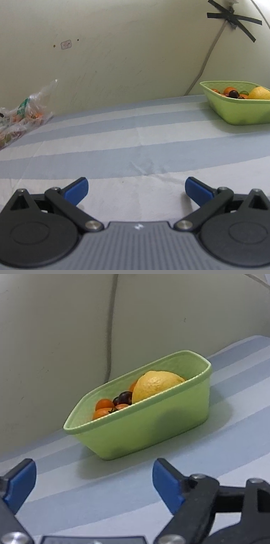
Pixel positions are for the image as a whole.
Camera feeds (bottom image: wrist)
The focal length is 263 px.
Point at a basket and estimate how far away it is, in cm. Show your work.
Pixel: (152, 429)
Edges: (75, 437), (210, 379)
Size in the image = sqrt((210 - 75)^2 + (437 - 379)^2) = 147 px
Real size: about 15.1 cm
Distance from the camera = focal length * real size / size in the image = 263 * 15.1 / 147 = 27.0 cm
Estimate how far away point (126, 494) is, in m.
0.224
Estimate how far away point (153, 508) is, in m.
0.190
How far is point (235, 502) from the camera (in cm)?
7.9
